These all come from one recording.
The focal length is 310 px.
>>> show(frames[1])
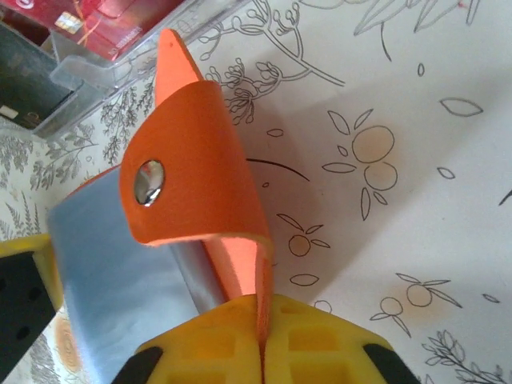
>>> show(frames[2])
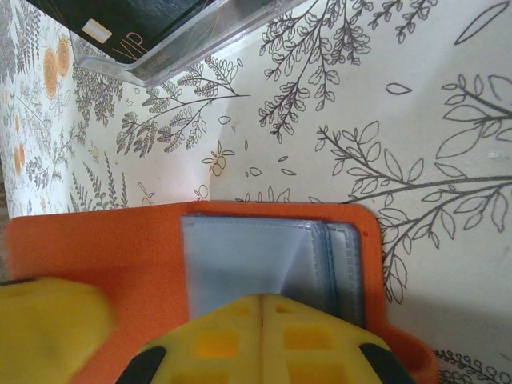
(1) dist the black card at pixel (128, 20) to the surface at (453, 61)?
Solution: About 10.3 cm apart.
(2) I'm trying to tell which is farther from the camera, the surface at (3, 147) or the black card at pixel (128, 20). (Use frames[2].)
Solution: The surface at (3, 147) lies farther out.
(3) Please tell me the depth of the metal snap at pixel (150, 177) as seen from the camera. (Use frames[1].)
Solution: I'd estimate 6.6 cm.
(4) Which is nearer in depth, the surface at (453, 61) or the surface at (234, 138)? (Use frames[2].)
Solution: The surface at (453, 61) sits closer.
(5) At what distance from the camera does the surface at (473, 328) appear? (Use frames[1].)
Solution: I'd estimate 8.2 cm.
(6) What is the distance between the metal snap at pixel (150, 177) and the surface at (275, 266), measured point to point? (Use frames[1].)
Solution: The distance is about 6.7 cm.
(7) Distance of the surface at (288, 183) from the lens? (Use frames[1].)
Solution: It's roughly 11.3 cm from the lens.
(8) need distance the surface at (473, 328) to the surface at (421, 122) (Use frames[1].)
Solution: I get 5.7 cm.
